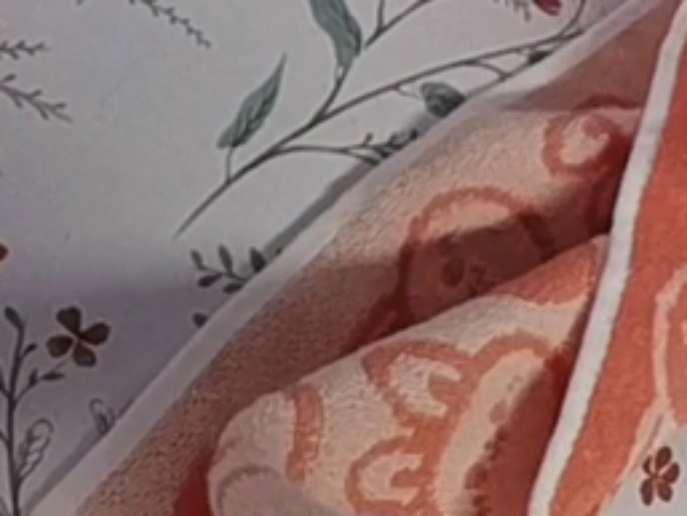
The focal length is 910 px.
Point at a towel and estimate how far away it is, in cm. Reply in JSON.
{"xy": [402, 431], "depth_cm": 17.3}
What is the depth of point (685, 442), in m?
0.240
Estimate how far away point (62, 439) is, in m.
0.170
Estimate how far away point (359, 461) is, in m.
0.168
